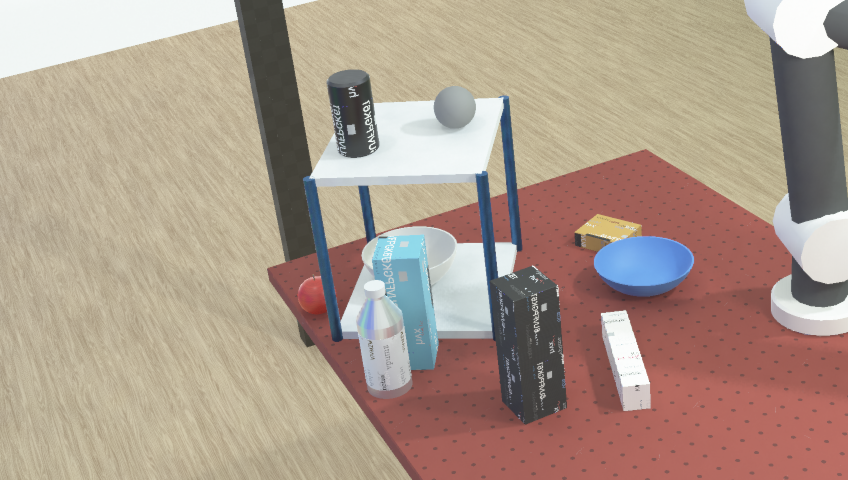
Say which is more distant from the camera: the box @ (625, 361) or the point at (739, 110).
point at (739, 110)

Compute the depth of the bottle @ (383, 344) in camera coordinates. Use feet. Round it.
6

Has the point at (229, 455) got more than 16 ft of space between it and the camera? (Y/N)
N

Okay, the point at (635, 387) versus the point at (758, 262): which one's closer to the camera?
point at (635, 387)

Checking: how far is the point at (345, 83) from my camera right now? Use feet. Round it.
6

